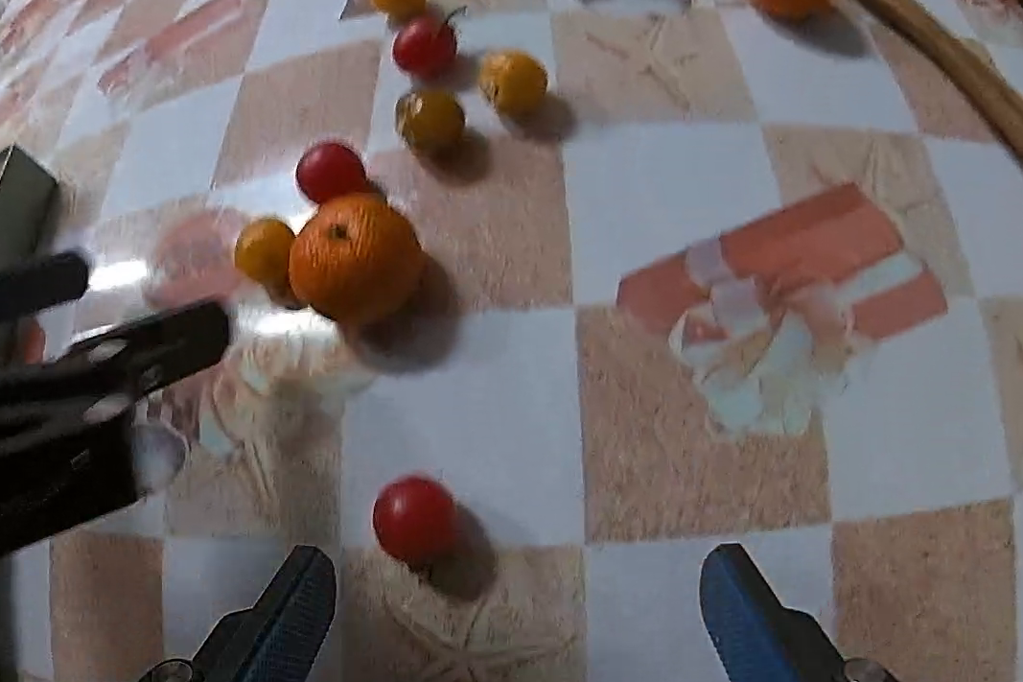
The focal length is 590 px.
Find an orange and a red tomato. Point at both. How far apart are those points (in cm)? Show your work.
Orange: at (357, 264), depth ≈ 14.2 cm
Red tomato: at (330, 169), depth ≈ 16.3 cm
Difference in the image plane ≈ 4.0 cm
Depth difference = 16.3 - 14.2 = 2.1 cm
Total distance = √(difference in the image plane² + depth difference²) = √(4.0² + 2.1²) = 4.5 cm
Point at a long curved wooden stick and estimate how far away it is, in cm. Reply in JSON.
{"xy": [884, 0], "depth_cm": 16.1}
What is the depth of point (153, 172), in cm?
20.0
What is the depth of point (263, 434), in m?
0.164
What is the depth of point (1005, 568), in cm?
12.3
